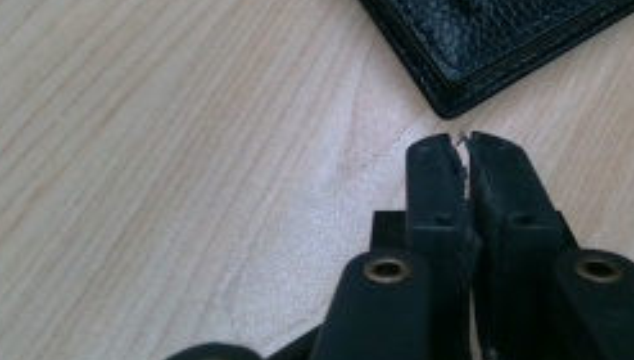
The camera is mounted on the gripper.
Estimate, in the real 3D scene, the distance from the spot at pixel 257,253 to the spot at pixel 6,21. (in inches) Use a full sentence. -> In the real scene, the spot at pixel 257,253 and the spot at pixel 6,21 are separated by 3.5 inches, point to point.
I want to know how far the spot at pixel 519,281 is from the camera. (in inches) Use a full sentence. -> The spot at pixel 519,281 appears at a camera distance of 2.9 inches.
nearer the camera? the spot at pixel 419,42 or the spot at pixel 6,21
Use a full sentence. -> In the comparison between the spot at pixel 419,42 and the spot at pixel 6,21, the closer to the camera is the spot at pixel 419,42.
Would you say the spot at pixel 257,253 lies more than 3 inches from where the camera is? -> yes
